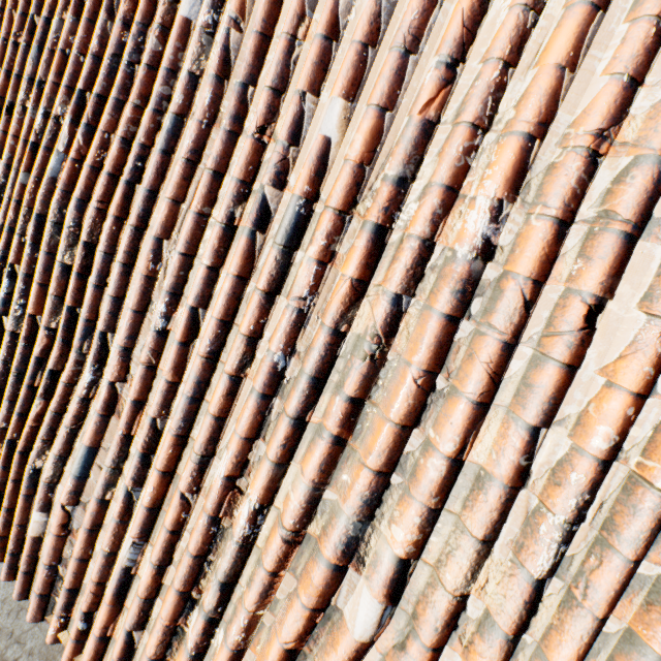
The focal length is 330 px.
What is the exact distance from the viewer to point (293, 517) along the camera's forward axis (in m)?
1.39

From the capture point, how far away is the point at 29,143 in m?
2.34

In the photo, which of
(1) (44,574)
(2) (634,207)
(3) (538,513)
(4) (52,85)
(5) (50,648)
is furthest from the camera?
(5) (50,648)

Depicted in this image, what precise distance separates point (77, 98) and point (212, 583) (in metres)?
2.97

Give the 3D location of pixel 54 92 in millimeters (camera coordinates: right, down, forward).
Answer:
(-1907, -1643, 2281)

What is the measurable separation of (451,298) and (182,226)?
1458 millimetres

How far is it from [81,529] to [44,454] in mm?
576

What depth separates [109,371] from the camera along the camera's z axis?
191 centimetres

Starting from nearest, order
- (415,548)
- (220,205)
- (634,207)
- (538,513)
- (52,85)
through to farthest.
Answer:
(634,207)
(538,513)
(415,548)
(220,205)
(52,85)

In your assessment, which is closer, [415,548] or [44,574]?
[415,548]

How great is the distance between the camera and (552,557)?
1.03 metres

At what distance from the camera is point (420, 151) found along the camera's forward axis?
1267mm

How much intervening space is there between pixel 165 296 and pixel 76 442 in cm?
120

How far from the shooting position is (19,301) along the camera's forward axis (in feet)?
7.73

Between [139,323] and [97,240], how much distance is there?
0.68 metres

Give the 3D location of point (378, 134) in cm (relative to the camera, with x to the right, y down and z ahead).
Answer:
(19, -78, 132)

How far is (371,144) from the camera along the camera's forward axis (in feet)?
4.34

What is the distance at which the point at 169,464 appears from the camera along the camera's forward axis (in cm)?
172

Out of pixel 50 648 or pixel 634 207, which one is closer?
pixel 634 207

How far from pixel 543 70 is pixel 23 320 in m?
3.29

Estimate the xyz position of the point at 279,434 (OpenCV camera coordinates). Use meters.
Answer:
(-0.22, 0.46, 1.45)

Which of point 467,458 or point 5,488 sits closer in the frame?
point 467,458

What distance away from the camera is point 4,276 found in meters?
2.51
